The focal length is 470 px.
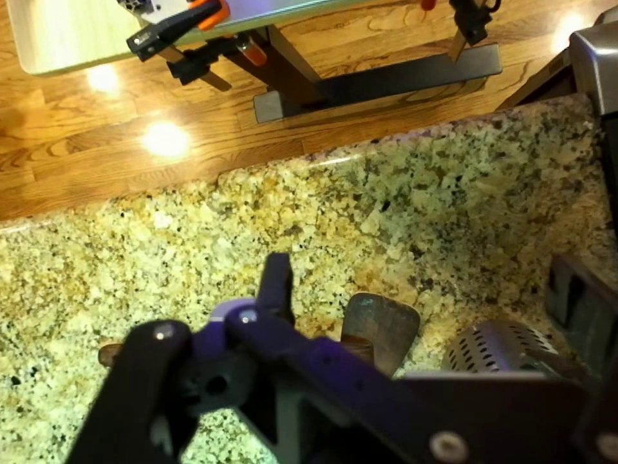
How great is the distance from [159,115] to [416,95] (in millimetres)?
762

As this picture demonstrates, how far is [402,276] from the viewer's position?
1.530 ft

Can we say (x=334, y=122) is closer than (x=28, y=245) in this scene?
No

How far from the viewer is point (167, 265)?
0.51m

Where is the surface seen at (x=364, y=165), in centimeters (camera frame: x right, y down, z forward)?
(5.4, -6.5, 46.3)

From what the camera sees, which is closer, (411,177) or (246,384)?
(246,384)

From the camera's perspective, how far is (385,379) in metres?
0.09

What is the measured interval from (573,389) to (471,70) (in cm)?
117.8

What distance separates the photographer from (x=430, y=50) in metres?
1.30

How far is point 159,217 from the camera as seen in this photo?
502mm

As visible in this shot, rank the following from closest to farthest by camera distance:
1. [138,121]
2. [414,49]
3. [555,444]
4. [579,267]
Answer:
[555,444], [579,267], [414,49], [138,121]

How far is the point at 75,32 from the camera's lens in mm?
643

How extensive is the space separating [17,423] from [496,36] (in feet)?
4.26

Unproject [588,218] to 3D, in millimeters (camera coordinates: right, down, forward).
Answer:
(261, -12, 429)

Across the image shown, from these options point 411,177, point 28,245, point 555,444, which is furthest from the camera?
point 28,245

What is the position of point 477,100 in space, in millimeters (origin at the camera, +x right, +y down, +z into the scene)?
(455, -354, 1257)

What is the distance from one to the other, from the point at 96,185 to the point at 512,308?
54.63 inches

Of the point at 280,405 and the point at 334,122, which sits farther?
the point at 334,122

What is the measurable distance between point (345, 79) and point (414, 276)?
842 mm

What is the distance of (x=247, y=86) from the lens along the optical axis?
1.39 meters

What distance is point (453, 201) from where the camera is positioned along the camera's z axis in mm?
450

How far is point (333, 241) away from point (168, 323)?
1.210ft

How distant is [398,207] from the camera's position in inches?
18.14
